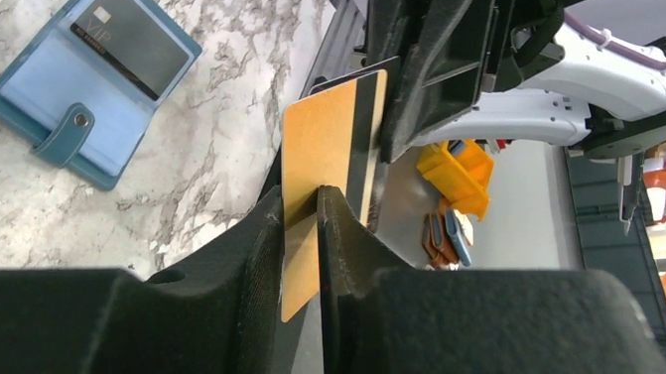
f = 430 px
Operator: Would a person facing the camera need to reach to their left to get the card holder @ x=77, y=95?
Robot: no
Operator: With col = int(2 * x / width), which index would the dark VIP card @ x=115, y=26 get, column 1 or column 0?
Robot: column 0
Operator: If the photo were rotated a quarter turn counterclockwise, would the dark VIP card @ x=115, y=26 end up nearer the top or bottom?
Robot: bottom
